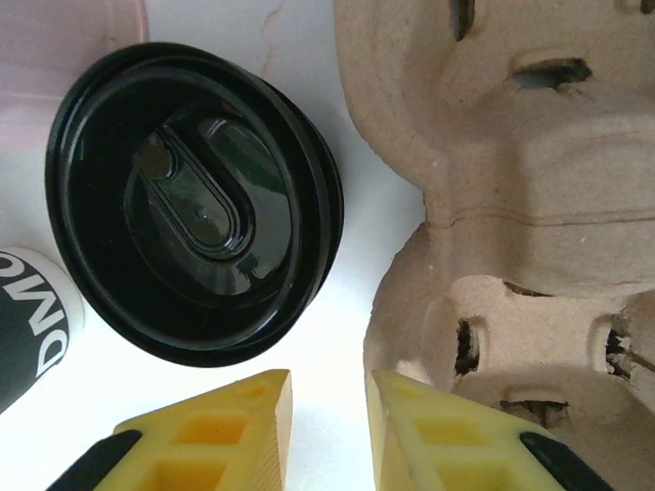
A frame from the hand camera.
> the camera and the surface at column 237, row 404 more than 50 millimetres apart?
yes
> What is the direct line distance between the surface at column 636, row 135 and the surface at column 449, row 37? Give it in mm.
About 53 millimetres.
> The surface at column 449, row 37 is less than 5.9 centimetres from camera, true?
no
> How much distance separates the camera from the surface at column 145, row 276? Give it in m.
Somewhere near 0.142 metres.
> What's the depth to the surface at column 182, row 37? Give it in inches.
The surface at column 182, row 37 sits about 6.0 inches away.
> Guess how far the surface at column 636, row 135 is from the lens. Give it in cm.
Around 7.8 centimetres.
